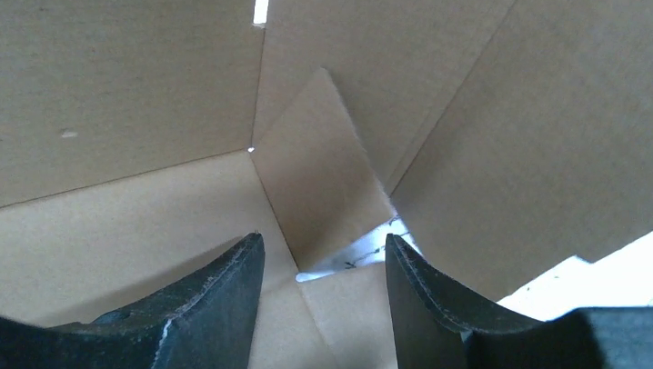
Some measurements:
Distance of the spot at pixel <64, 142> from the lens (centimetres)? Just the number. 12.8
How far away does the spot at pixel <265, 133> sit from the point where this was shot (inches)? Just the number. 6.6
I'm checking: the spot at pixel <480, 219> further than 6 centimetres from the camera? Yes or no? Yes
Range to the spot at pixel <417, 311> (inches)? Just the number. 3.3
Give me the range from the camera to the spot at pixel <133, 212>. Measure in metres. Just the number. 0.151
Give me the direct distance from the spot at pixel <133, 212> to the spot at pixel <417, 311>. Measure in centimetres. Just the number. 11.6
